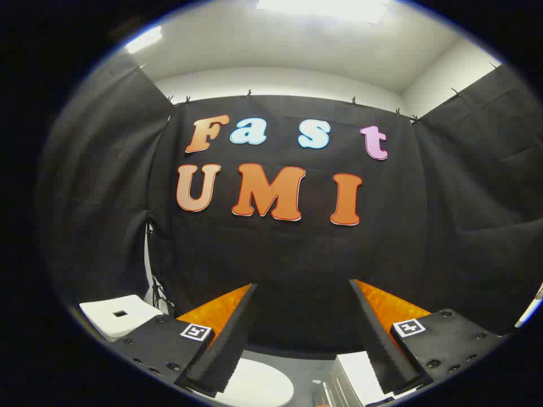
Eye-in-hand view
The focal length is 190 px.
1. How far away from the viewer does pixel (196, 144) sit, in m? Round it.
1.18
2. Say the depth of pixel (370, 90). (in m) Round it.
1.79
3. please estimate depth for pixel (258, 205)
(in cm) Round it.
101
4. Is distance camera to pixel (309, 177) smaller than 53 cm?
no
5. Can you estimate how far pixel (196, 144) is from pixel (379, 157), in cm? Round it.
124
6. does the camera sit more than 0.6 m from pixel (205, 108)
yes
